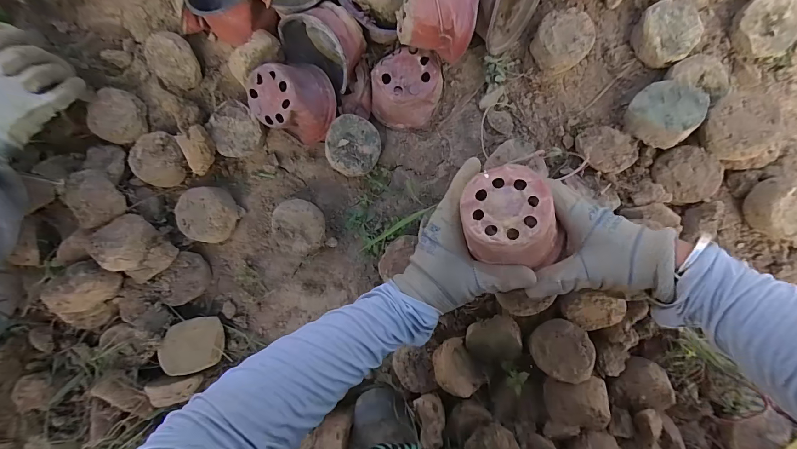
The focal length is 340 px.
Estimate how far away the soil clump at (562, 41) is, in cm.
42.6
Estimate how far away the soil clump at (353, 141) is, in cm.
45.0
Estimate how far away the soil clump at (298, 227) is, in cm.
46.4
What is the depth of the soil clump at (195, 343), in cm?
47.7
